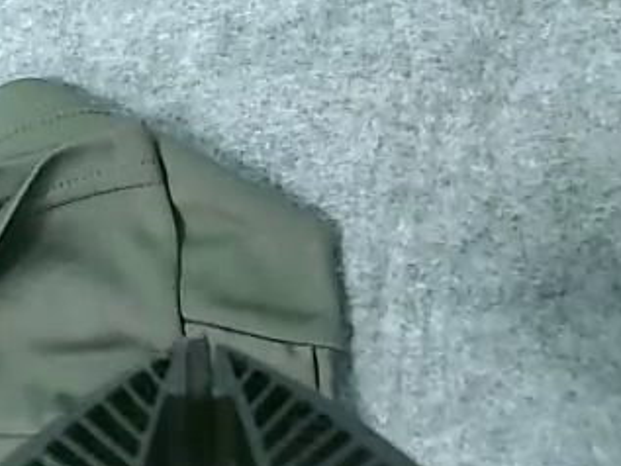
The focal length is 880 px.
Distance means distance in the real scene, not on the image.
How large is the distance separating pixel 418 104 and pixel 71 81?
10.6 cm

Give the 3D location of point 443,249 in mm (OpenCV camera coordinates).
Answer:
(34, 4, 230)

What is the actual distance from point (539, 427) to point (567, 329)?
2.4 cm

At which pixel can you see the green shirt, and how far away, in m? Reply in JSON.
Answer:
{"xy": [30, 310], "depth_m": 0.243}

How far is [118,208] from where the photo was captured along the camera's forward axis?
0.240 meters

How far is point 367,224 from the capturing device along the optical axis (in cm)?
23.6

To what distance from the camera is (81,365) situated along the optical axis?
23.9 cm

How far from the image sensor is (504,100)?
233mm

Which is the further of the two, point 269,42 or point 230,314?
point 269,42

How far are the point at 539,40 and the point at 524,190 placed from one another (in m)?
0.040

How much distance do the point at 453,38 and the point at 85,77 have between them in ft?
0.360

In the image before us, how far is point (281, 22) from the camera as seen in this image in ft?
0.826

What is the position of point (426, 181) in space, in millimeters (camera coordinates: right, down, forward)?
(30, -14, 234)

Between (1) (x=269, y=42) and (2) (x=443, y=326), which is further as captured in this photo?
(1) (x=269, y=42)

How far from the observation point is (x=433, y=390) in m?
0.225

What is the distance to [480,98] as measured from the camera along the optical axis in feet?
0.769

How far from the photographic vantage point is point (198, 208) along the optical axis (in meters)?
0.236
